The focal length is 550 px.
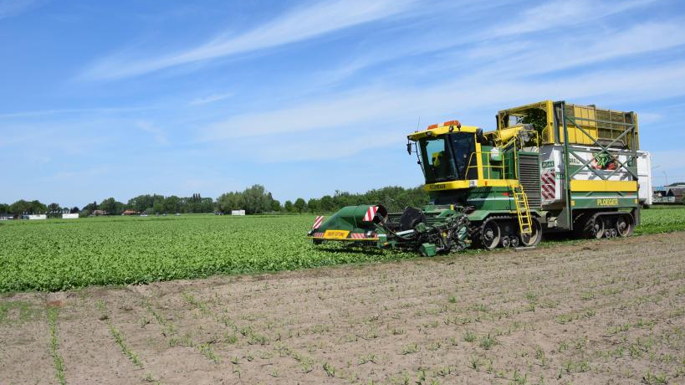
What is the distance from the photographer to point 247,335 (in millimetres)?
6766

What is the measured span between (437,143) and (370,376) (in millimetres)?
11553

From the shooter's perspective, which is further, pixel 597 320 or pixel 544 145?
pixel 544 145

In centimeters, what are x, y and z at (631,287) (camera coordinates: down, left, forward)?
(156, -474, 903)

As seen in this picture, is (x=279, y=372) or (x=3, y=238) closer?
(x=279, y=372)

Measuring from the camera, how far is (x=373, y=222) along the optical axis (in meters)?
14.8

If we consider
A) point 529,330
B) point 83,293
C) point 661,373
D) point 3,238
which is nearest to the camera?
point 661,373

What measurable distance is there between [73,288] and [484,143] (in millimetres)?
11290

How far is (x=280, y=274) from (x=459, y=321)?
5622 millimetres

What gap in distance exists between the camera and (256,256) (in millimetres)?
14883

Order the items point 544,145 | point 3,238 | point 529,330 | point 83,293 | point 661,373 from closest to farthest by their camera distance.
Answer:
point 661,373, point 529,330, point 83,293, point 544,145, point 3,238

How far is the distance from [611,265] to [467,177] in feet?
16.9

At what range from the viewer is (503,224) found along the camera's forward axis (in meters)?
16.2

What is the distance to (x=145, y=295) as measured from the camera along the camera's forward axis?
9816mm

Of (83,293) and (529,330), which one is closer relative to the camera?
(529,330)

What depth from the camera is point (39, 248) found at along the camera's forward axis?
21.0 m

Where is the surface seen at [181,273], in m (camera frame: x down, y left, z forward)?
(1.70, 3.39, 11.69)

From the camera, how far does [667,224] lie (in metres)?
26.4

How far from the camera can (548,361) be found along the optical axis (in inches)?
216

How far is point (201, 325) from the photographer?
292 inches

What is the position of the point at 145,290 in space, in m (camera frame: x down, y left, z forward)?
(1.80, 3.65, 10.26)

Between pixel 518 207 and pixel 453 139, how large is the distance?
8.94ft

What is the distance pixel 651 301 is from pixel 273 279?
6.69 m
